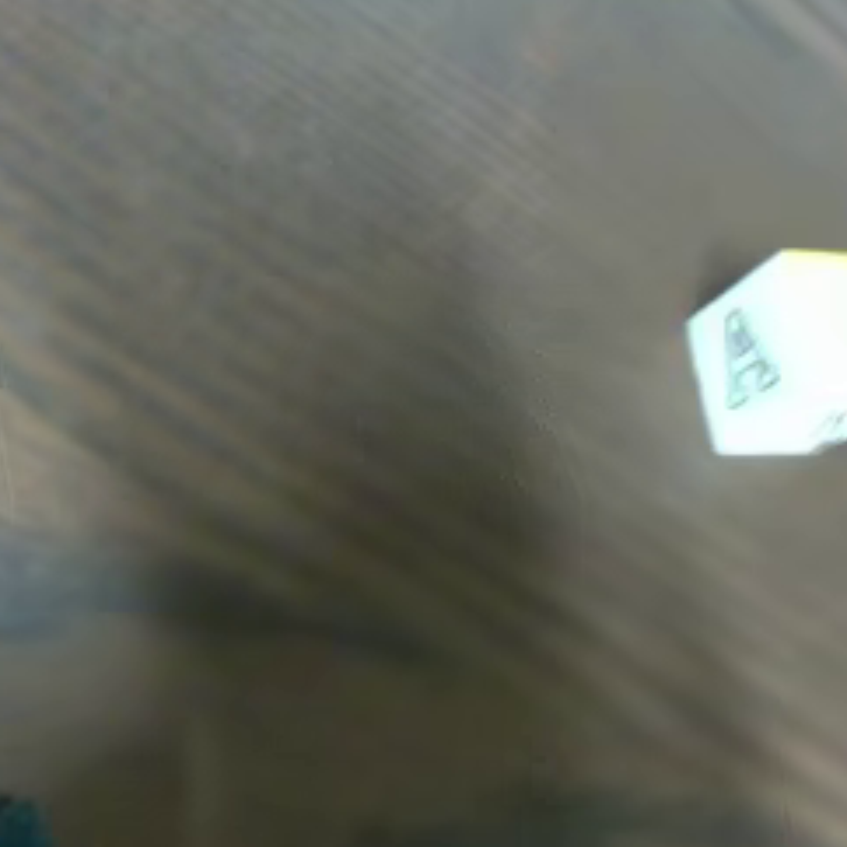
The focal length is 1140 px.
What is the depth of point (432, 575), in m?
0.189
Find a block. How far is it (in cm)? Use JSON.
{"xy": [803, 341], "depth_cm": 20.8}
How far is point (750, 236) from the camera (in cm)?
25.4
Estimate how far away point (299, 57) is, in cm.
21.0
